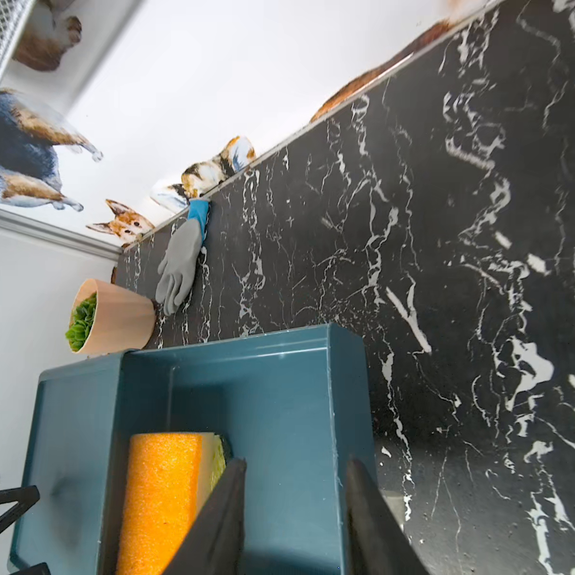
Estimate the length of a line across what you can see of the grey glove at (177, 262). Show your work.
Actual span ≈ 17.8 cm
Edge pixels: (167, 314), (187, 220)
Apparent span = sqrt((187 - 167)^2 + (314 - 220)^2) = 96 px
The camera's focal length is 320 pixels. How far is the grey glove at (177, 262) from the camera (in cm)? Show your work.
Depth = focal length * actual span / apparent span = 320 * 17.8 / 96 = 59.3 cm
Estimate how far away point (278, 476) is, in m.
0.227
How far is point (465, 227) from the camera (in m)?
0.325
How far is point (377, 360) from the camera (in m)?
0.357
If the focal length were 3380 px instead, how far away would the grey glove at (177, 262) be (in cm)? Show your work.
Depth = focal length * actual span / apparent span = 3380 * 17.8 / 96 = 626.7 cm
